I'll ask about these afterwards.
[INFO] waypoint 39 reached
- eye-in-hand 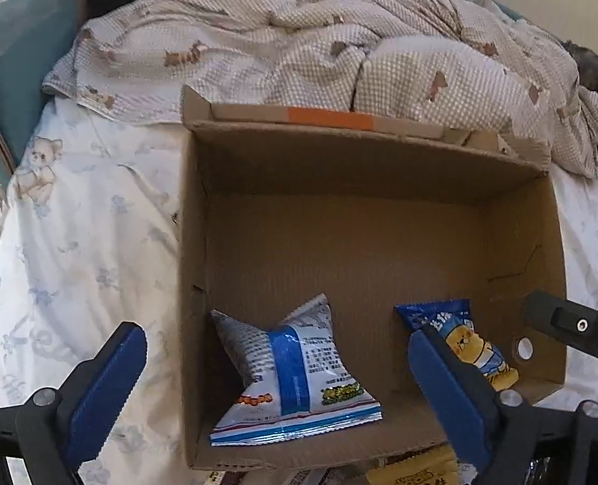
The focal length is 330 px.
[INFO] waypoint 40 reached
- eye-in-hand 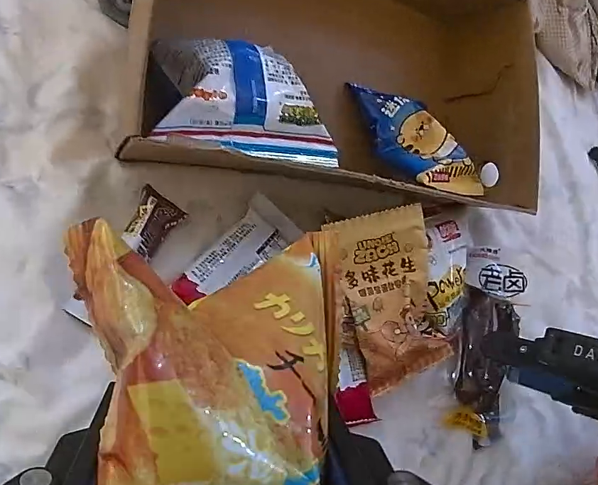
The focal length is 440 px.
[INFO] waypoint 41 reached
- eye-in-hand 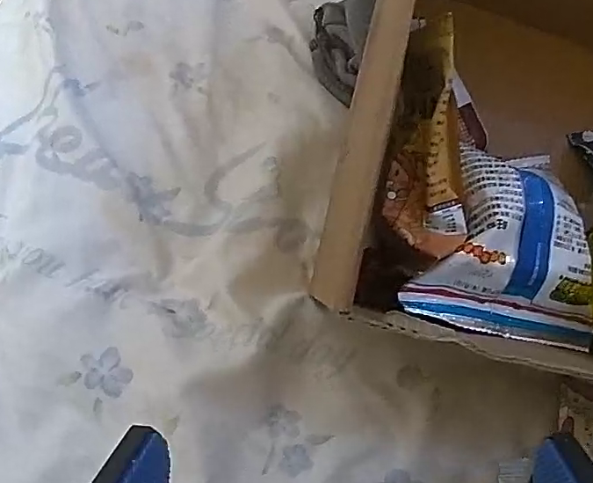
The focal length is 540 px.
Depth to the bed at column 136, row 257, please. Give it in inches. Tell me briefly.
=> Approximately 9.6 inches.
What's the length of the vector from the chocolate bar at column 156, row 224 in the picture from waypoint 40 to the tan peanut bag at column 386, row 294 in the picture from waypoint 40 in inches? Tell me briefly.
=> It comes to 5.3 inches.
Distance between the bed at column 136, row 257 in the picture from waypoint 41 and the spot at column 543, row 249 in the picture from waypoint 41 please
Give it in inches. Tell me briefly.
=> It's about 7.0 inches.
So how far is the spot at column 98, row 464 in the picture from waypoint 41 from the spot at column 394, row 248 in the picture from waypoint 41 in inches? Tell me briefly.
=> They're about 5.8 inches apart.
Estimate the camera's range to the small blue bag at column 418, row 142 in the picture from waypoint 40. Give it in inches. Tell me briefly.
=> Around 12.0 inches.
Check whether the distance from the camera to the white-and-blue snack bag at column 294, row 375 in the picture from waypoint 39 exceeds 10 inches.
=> no
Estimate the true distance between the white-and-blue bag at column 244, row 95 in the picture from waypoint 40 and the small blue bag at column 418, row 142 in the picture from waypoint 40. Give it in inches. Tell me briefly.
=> Around 5.7 inches.
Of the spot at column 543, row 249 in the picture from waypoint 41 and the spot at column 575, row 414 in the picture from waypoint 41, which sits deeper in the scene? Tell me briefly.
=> The spot at column 575, row 414 in the picture from waypoint 41 is farther.
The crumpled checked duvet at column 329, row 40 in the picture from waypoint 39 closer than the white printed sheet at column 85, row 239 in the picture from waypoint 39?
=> no
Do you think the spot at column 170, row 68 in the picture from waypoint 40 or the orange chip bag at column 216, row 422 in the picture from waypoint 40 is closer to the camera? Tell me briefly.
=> Closer: the orange chip bag at column 216, row 422 in the picture from waypoint 40
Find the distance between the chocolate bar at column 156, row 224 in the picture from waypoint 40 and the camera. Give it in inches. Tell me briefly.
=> It's 9.0 inches away.
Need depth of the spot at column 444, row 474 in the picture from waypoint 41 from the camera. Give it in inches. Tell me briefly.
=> Approximately 8.6 inches.
